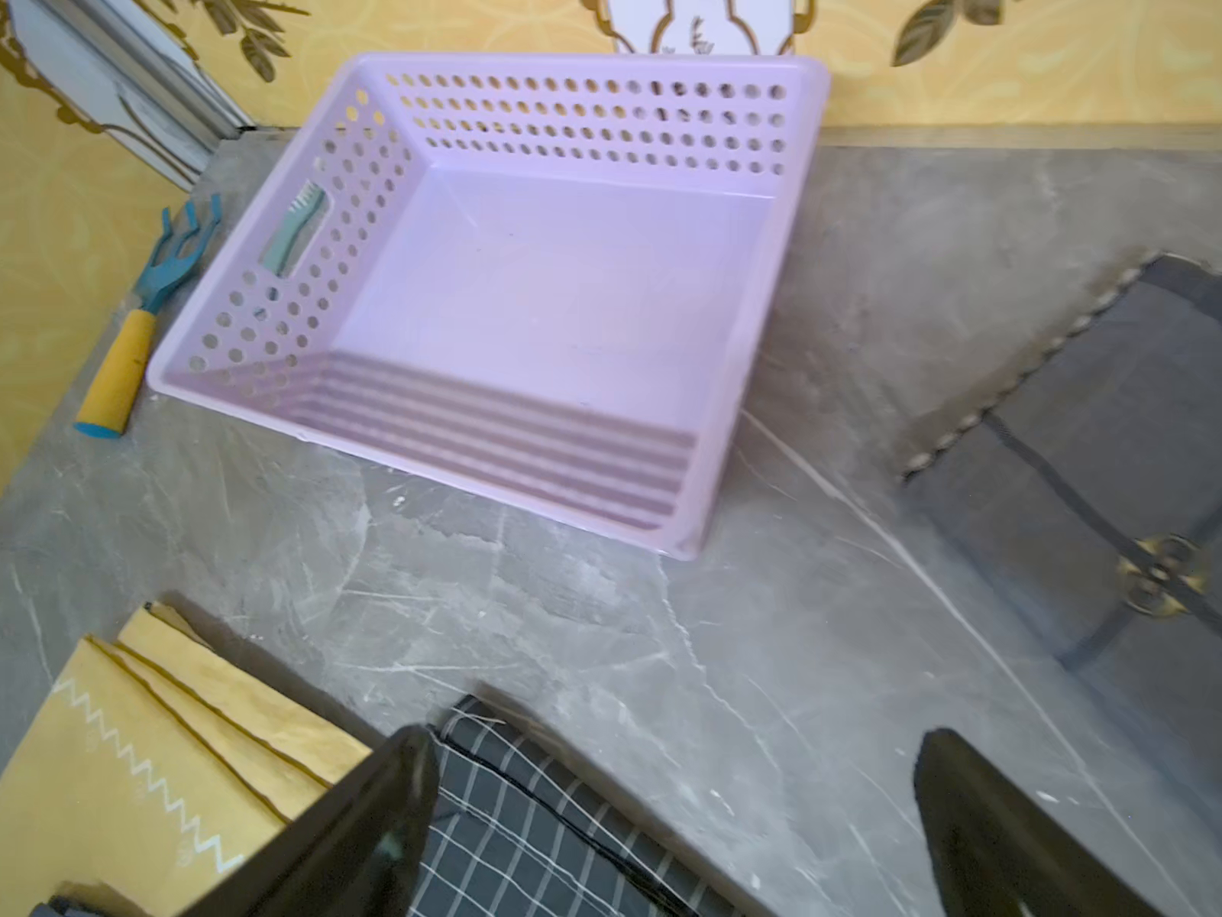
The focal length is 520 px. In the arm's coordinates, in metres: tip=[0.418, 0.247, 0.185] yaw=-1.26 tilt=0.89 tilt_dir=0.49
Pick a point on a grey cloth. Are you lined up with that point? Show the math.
Grey cloth: at (1197, 428)
Where the gripper would land, going straight down: (740, 723)
Error right in the image ≈ 0.229 m
Error up in the image ≈ 0.125 m
Image right, in the arm's axes = (cos(yaw), sin(yaw)) = (cos(-1.26), sin(-1.26)) = (0.306, -0.952)
Image up, in the arm's axes = (-sin(yaw), cos(yaw)) = (0.952, 0.306)
Move = error right · image right + error up · image up = 0.229 · (0.306, -0.952) + 0.125 · (0.952, 0.306) = (0.189, -0.180) m
New position = tip + move = (0.418, 0.247) + (0.189, -0.180) = (0.607, 0.067) m
Length of the move = √(0.189² + (-0.180)²) = 0.261 m
Lined up (within 0.02 m)? 0.261 ≥ 0.02, so no
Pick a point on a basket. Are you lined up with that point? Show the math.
Basket: at (505, 329)
Where the gripper would land, going straight down: (740, 723)
Error right in the image ≈ -0.149 m
Error up in the image ≈ 0.230 m
Image right, in the arm's axes = (cos(yaw), sin(yaw)) = (cos(-1.26), sin(-1.26)) = (0.306, -0.952)
Image up, in the arm's axes = (-sin(yaw), cos(yaw)) = (0.952, 0.306)
Move = error right · image right + error up · image up = -0.149 · (0.306, -0.952) + 0.230 · (0.952, 0.306) = (0.173, 0.212) m
New position = tip + move = (0.418, 0.247) + (0.173, 0.212) = (0.591, 0.459) m
Length of the move = √(0.173² + 0.212²) = 0.274 m
Lined up (within 0.02 m)? 0.274 ≥ 0.02, so no
